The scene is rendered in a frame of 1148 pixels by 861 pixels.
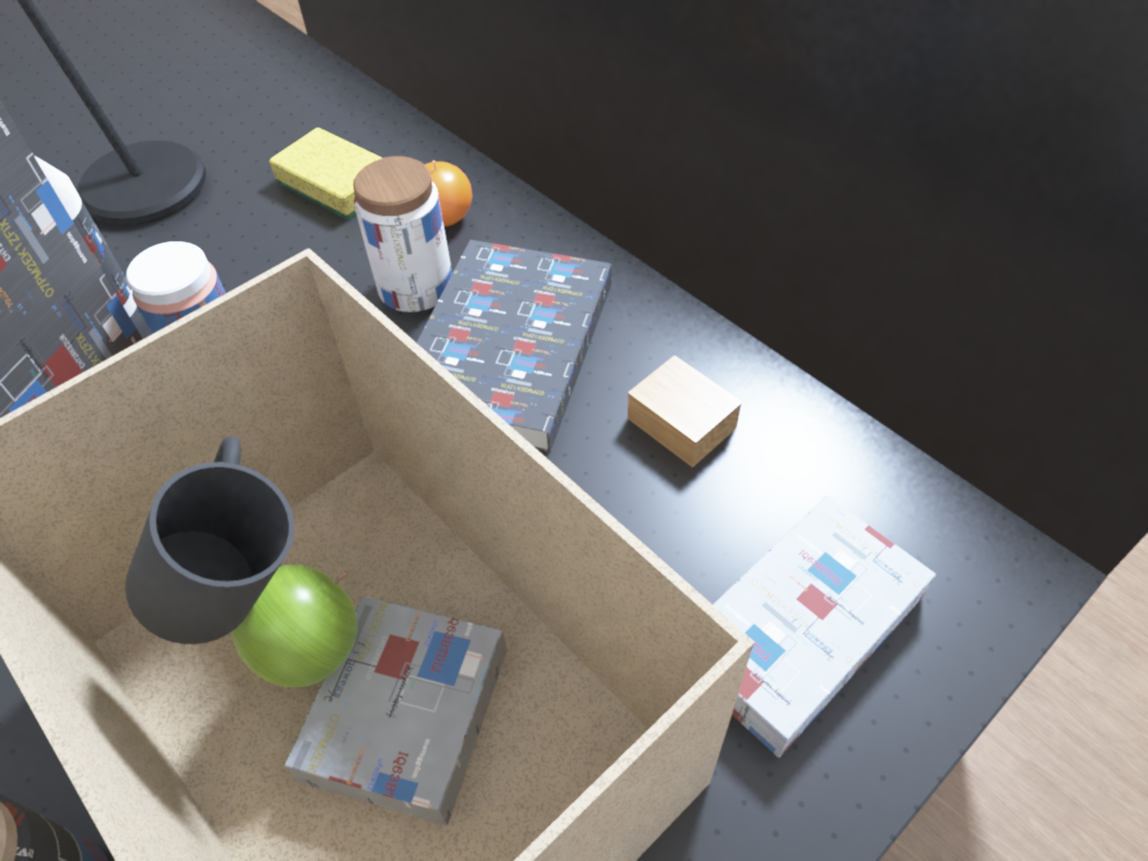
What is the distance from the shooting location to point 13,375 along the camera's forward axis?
0.664 m

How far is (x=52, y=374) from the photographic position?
698 millimetres

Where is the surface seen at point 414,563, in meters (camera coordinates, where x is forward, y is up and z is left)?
(0.690, -0.103, 0.123)

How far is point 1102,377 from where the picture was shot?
0.814m

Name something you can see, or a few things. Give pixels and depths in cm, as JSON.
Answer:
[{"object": "book", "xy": [518, 331], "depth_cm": 80.2}, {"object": "box", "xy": [816, 617], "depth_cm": 61.7}]

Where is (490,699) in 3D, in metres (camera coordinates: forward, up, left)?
(0.621, -0.187, 0.058)

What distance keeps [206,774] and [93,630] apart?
143 mm

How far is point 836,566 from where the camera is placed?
0.641 meters

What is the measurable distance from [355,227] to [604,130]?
0.387 metres

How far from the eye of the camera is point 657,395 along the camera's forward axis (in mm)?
744

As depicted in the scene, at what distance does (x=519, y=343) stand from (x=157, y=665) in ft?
1.253

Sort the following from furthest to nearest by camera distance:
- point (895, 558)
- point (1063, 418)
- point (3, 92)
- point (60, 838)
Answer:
point (3, 92) → point (1063, 418) → point (895, 558) → point (60, 838)

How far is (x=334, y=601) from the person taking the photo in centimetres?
57.1

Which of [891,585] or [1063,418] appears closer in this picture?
[891,585]

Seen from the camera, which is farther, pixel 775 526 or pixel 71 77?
pixel 71 77

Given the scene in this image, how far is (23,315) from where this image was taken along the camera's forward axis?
0.659m

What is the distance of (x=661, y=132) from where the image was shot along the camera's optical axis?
1.076m

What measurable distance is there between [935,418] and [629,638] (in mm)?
618
